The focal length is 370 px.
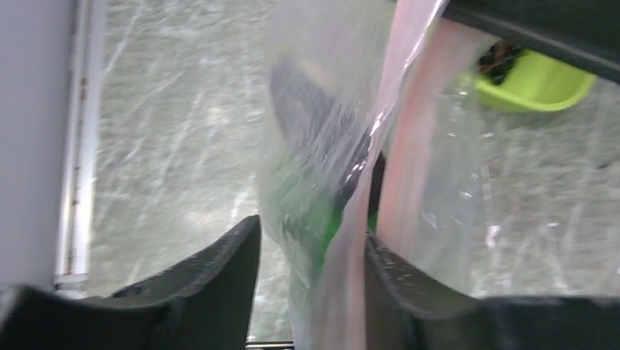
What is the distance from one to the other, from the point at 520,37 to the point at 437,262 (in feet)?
1.339

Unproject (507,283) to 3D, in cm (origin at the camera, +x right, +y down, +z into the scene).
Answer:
(25.0, 13.7, 45.2)

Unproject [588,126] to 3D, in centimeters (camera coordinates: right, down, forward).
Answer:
(38.1, -6.7, 48.9)

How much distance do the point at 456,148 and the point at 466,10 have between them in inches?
16.54

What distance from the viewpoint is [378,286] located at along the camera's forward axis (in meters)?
0.082

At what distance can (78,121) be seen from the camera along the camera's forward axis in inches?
19.51

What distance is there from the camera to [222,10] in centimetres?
50.6

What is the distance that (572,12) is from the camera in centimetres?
8.2

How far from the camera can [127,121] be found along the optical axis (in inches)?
18.84

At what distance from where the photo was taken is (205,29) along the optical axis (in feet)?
1.645

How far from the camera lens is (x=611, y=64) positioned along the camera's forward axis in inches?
3.17

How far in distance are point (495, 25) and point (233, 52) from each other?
45.3cm

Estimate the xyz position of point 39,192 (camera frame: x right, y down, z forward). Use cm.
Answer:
(-33.5, 2.2, 45.8)

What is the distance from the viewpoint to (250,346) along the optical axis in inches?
17.16

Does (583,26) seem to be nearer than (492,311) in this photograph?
No

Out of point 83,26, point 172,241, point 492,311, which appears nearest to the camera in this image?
point 492,311

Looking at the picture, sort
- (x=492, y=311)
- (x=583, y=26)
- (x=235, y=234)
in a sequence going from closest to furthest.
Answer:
(x=492, y=311), (x=583, y=26), (x=235, y=234)

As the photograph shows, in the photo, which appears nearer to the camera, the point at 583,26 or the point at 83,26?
the point at 583,26

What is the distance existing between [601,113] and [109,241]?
671 mm

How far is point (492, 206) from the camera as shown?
1.536ft

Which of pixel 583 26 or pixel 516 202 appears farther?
pixel 516 202
